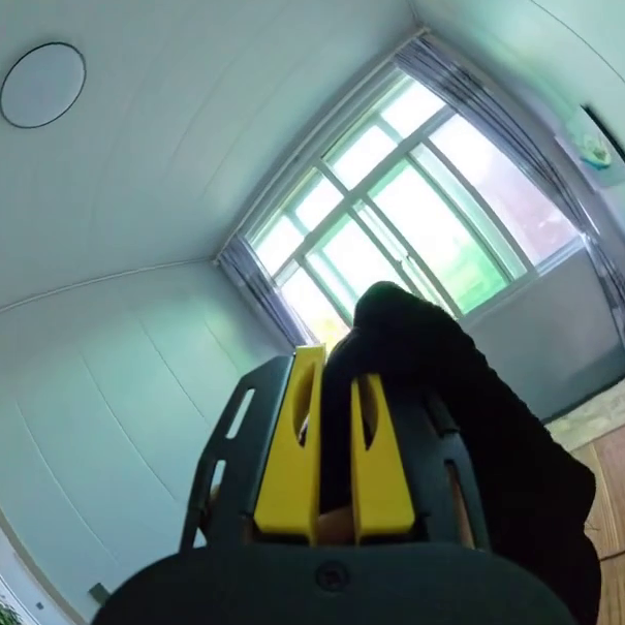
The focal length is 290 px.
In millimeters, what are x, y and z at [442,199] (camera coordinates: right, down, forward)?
(832, -765, 1735)

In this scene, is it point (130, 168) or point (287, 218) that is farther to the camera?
point (287, 218)

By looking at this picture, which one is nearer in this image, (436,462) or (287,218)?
(436,462)

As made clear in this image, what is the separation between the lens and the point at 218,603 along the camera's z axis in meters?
0.033

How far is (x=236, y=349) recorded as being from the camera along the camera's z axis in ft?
7.810

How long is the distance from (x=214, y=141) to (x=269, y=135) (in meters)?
0.419

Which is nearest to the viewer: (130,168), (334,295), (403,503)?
(403,503)

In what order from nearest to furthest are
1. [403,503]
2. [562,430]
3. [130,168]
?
[403,503]
[562,430]
[130,168]

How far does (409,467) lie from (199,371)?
2202mm

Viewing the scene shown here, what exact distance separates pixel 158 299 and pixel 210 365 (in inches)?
28.11

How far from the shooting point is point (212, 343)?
7.479ft

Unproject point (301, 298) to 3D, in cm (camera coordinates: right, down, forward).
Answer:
(-10.3, -13.2, 263.3)

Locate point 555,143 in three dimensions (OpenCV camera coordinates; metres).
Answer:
(1.331, -1.047, 1.154)

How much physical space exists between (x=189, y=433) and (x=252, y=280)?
1.501m

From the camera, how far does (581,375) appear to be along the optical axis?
134.2 cm

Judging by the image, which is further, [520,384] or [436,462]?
[520,384]

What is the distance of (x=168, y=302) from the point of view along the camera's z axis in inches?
89.80

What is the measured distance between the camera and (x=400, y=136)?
1.818 m

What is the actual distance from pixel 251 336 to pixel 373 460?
2.573 metres

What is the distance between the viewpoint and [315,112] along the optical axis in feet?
6.255

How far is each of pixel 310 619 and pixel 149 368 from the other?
84.18 inches

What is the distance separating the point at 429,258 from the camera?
74.28 inches

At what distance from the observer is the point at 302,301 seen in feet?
8.632
